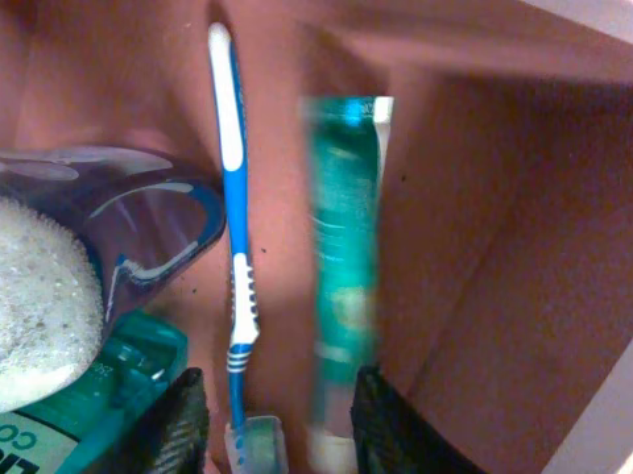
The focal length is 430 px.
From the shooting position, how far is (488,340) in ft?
0.450

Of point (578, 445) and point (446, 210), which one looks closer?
point (578, 445)

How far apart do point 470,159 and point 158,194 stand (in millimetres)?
105

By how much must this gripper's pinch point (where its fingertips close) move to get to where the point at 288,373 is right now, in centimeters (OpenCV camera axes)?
(-0.4, 2.4, 8.7)

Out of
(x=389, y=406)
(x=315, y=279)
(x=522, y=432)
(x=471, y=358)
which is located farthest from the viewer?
(x=315, y=279)

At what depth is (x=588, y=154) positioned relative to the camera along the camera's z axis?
122mm

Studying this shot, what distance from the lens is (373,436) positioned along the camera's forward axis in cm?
7.7

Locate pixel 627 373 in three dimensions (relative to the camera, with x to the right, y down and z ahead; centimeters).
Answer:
(5.7, 2.5, 8.2)

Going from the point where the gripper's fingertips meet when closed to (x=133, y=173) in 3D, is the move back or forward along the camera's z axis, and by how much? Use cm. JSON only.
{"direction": "forward", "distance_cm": 2.4}

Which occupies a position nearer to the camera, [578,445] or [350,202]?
[578,445]

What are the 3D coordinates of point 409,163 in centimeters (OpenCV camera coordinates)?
(3.3, -2.6, 15.6)

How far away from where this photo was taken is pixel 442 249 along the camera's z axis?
0.534ft

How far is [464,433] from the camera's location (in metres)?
0.127

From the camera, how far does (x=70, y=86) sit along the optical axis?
0.156m

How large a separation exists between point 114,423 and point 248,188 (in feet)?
0.299

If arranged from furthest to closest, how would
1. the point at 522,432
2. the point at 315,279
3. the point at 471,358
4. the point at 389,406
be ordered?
the point at 315,279, the point at 471,358, the point at 522,432, the point at 389,406

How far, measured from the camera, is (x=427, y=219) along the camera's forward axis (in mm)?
160

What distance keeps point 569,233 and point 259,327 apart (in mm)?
114

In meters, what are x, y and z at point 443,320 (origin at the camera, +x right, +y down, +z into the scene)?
(0.049, 0.032, 0.170)

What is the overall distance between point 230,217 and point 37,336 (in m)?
0.094

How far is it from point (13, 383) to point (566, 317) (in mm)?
118

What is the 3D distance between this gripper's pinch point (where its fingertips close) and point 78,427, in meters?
0.065

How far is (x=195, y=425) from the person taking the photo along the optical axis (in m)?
0.081

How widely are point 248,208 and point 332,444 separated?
0.342 feet

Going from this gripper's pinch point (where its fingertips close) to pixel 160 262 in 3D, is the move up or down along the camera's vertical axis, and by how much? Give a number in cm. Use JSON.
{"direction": "up", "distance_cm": 2.7}

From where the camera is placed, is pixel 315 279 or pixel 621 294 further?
pixel 315 279

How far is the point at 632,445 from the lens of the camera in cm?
7.8
